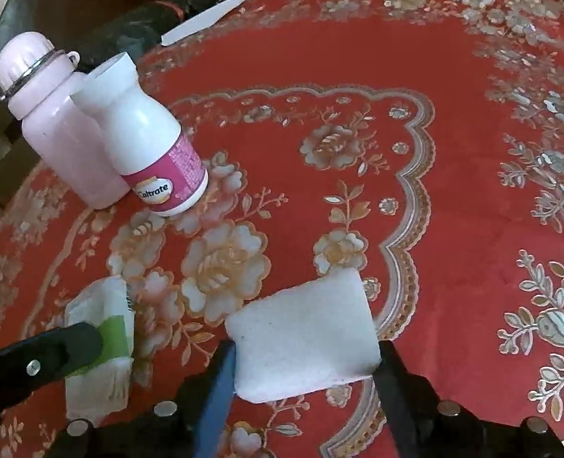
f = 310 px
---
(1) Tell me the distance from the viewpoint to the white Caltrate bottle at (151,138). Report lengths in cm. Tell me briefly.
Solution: About 16.1 cm from the camera.
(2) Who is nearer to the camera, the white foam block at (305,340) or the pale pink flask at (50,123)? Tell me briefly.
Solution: The closer one is the white foam block.
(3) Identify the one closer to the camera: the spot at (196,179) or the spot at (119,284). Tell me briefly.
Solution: Pretty sure it's the spot at (119,284).
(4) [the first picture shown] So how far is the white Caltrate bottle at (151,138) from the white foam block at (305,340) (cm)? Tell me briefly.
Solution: Estimated: 13.5 cm.
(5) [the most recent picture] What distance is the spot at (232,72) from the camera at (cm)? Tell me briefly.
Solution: Looks like 32.7 cm.
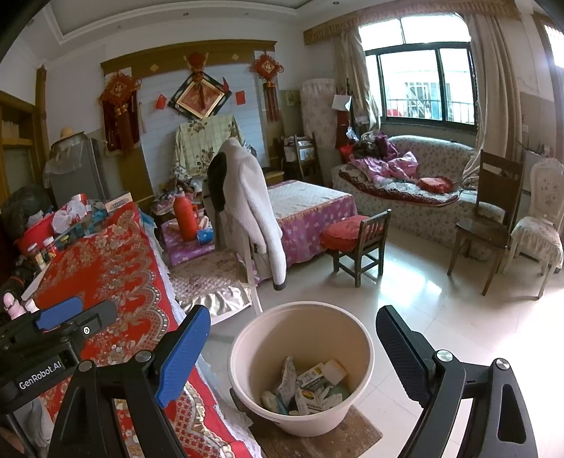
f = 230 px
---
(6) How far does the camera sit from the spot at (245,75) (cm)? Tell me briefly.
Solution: Looks like 275.6 cm.
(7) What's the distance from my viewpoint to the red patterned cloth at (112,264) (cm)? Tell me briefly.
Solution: It's 66.0 cm away.
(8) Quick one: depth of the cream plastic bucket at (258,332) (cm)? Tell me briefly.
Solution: 45.3 cm, roughly.
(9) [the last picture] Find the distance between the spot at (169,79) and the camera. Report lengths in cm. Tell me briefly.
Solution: Roughly 221.1 cm.
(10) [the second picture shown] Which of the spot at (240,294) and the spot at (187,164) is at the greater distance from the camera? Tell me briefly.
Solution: The spot at (187,164) lies farther out.
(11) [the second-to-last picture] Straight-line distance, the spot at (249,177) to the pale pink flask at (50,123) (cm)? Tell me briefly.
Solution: Best guess: 15.1 cm.
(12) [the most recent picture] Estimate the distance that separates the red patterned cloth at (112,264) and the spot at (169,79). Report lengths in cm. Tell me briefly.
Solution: 269.8 cm or so.
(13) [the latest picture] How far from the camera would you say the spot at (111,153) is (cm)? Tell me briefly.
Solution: The depth is 207.9 cm.
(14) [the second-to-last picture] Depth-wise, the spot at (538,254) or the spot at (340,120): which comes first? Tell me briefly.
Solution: The spot at (538,254), it seems.
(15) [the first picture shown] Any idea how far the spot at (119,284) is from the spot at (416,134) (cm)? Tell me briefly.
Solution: Around 21.0 cm.
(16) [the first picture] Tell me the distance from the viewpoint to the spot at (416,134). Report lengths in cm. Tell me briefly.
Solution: That's 19.3 cm.
